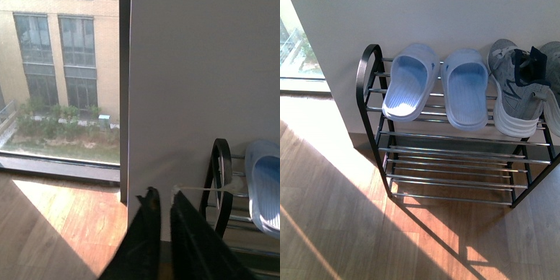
(1) Along the viewing direction, how far away is pixel [223, 30]?
A: 202 cm B: 51 cm C: 25 cm D: 101 cm
Solution: B
(2) Is it the case that pixel [84, 253] is closer to the camera than pixel [179, 35]?
A: No B: Yes
Solution: A
(3) Tell me the distance between the camera and pixel [148, 170].
A: 32 cm B: 70 cm C: 15 cm
Solution: B
(4) Who's farther from the camera here, pixel [48, 185] or pixel [212, 13]?
A: pixel [212, 13] B: pixel [48, 185]
Solution: B
(5) Where along the depth axis is pixel [222, 211], counting from the camera?
A: 50 cm B: 35 cm C: 71 cm
Solution: A
(6) Based on this photo, what's the distance between pixel [222, 211] and pixel [148, 170]?
A: 24 cm B: 51 cm C: 11 cm D: 5 cm
Solution: A
